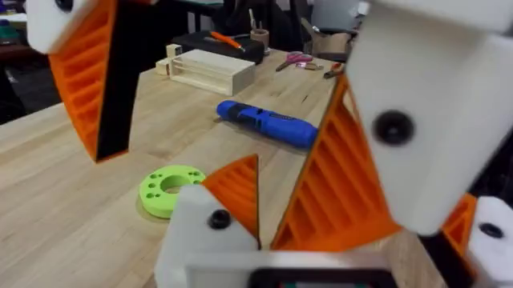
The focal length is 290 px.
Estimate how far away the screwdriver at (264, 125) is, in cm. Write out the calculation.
Real size ≈ 4.5 cm
Opposite edges: (261, 134), (270, 111)
Size in pixels = √((270 - 261)² + (134 - 111)²) = 25 px
Distance = focal length × real size / size in pixels = 290 × 4.5 / 25 = 52.2 cm
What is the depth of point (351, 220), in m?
0.122
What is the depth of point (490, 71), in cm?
7.6
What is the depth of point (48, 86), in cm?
273.4
